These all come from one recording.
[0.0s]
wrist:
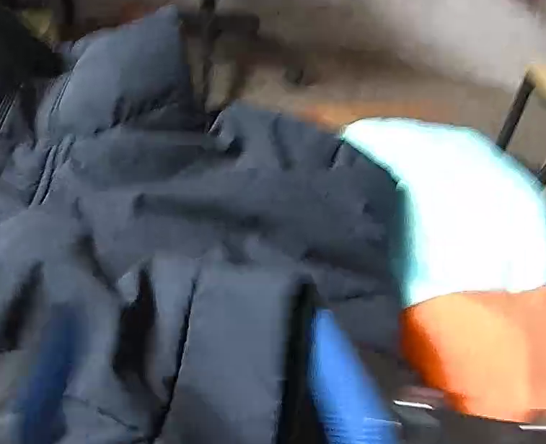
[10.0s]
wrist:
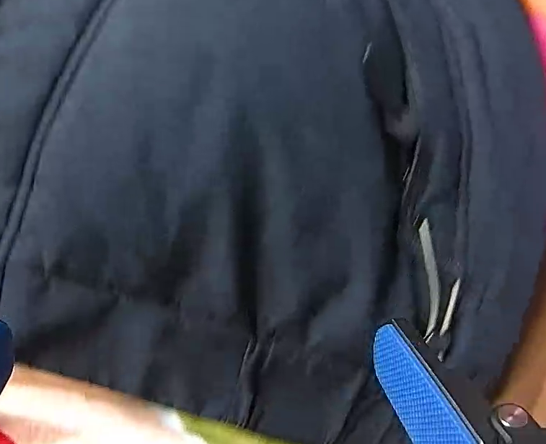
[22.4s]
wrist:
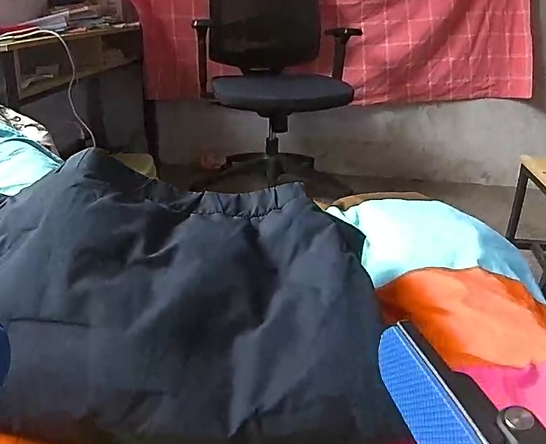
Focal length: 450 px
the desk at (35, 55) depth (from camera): 98.6 centimeters
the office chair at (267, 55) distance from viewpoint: 168.0 centimeters
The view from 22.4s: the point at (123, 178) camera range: 39.8 centimeters
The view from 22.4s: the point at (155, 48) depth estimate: 178.0 centimeters
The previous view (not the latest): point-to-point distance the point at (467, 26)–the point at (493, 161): 8.3 centimeters
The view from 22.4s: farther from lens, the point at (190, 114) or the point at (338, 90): the point at (190, 114)
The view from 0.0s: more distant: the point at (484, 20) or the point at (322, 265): the point at (484, 20)
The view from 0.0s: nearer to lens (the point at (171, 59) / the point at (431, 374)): the point at (431, 374)
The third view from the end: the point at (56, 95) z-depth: 31.0 centimeters
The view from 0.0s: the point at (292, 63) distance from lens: 137.7 centimeters
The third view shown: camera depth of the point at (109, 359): 25.9 centimeters
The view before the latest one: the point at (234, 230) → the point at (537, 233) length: 12.8 centimeters
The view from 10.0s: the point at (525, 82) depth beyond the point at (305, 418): 3.1 centimeters
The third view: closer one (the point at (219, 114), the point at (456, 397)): the point at (456, 397)
